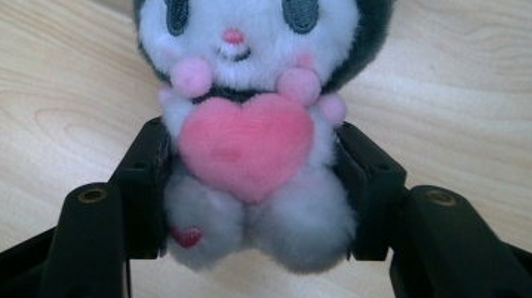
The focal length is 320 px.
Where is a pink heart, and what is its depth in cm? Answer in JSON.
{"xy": [243, 143], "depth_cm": 6.6}
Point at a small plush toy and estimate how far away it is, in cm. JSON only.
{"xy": [263, 21], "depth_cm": 6.6}
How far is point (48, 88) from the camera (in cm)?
19.8
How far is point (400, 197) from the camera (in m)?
0.072
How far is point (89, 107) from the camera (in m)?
0.196
